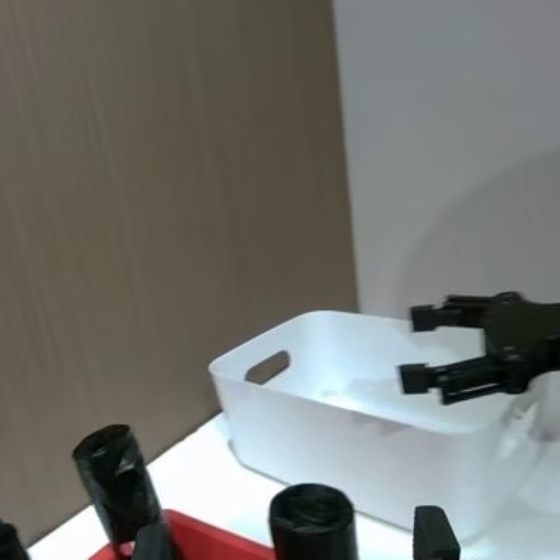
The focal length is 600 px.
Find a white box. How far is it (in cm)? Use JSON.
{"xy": [330, 422], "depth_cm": 52.9}
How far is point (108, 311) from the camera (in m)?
0.613
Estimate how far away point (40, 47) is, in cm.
52.0
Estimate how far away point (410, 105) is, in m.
0.832
